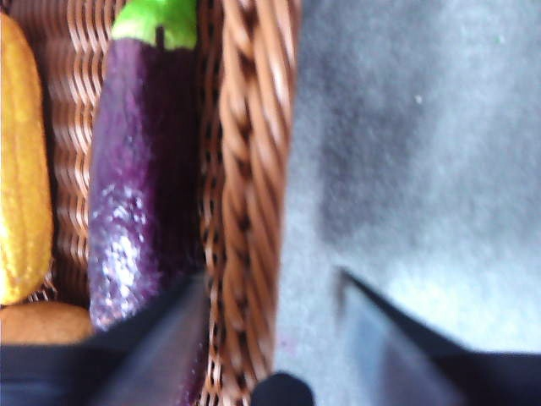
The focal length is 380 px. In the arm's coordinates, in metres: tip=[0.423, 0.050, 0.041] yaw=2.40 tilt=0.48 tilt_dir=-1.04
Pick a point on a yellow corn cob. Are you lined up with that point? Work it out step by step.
Yellow corn cob: pixel (25, 203)
Spot straight below the gripper: (305, 251)
Error right in the picture ≈ -0.109 m
Error up in the picture ≈ 0.017 m
Picture right, in the arm's axes = (cos(yaw), sin(yaw)) = (cos(2.40), sin(2.40)) = (-0.737, 0.675)
Picture up, in the arm's axes = (-sin(yaw), cos(yaw)) = (-0.675, -0.737)
Move = error right × picture right + error up × picture up = -0.109 × (-0.737, 0.675) + 0.017 × (-0.675, -0.737) = (0.069, -0.086) m
Goal = tip + move = (0.423, 0.050) + (0.069, -0.086) = (0.492, -0.036) m
Length of the move = √(0.069² + (-0.086)²) = 0.110 m
Lined up (within 0.02 m)? 0.110 ≥ 0.02, so no
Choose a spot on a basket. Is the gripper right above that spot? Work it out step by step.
Basket: pixel (247, 65)
Spot straight below the gripper: (305, 251)
Error right in the picture ≈ 0.006 m (measured in the arm's xy plane; from this camera angle, the point appears left of the landing spot)
Error up in the picture ≈ 0.066 m
Picture right, in the arm's axes = (cos(yaw), sin(yaw)) = (cos(2.40), sin(2.40)) = (-0.737, 0.675)
Picture up, in the arm's axes = (-sin(yaw), cos(yaw)) = (-0.675, -0.737)
Move = error right × picture right + error up × picture up = 0.006 × (-0.737, 0.675) + 0.066 × (-0.675, -0.737) = (-0.049, -0.045) m
Goal = tip + move = (0.423, 0.050) + (-0.049, -0.045) = (0.374, 0.005) m
Length of the move = √((-0.049)² + (-0.045)²) = 0.067 m
Lined up (within 0.02 m)? 0.067 ≥ 0.02, so no
